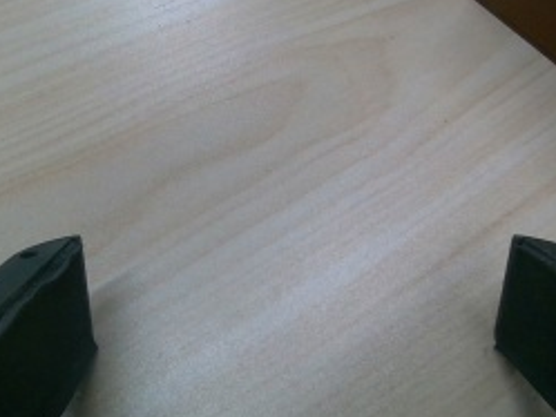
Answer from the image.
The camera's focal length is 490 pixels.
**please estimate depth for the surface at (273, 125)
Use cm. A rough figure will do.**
The z-distance from the camera to the surface at (273, 125) is 13cm.

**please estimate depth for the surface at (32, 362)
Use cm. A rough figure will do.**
The z-distance from the camera to the surface at (32, 362) is 6cm.

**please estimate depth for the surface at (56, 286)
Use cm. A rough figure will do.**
The z-distance from the camera to the surface at (56, 286) is 7cm.

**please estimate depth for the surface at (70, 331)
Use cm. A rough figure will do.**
The z-distance from the camera to the surface at (70, 331) is 7cm.

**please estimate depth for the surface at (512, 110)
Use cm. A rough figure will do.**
The z-distance from the camera to the surface at (512, 110) is 13cm.

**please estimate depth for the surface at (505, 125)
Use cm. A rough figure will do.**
The z-distance from the camera to the surface at (505, 125) is 13cm.

